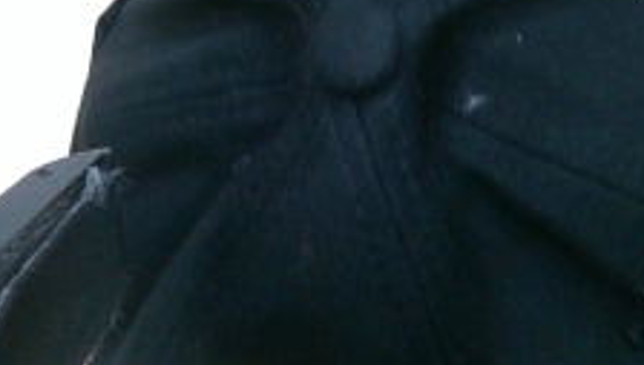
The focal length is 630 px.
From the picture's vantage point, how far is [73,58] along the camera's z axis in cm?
24.6

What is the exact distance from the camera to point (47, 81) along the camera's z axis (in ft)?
0.806

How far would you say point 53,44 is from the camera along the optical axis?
250 millimetres

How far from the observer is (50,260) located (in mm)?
76

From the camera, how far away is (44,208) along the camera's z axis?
78 millimetres

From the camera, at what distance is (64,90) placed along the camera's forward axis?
24.3 centimetres

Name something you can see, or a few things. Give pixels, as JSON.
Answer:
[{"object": "black fabric cap", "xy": [389, 171]}]
